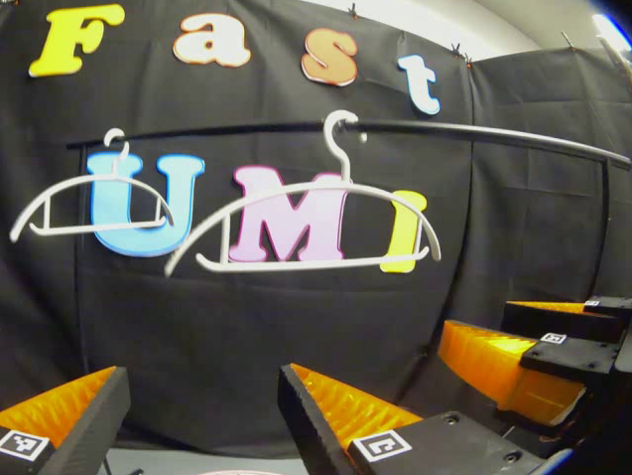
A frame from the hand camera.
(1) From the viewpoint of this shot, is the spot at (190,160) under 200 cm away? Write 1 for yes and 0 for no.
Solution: 1
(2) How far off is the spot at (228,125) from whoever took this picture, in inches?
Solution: 15 in.
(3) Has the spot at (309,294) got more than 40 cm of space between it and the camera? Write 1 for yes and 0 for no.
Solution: 1
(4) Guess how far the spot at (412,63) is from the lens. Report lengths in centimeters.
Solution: I'd estimate 108 cm.
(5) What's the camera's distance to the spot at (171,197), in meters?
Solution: Roughly 0.77 m from the viewpoint.
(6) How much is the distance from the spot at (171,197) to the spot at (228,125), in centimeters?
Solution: Roughly 47 cm.
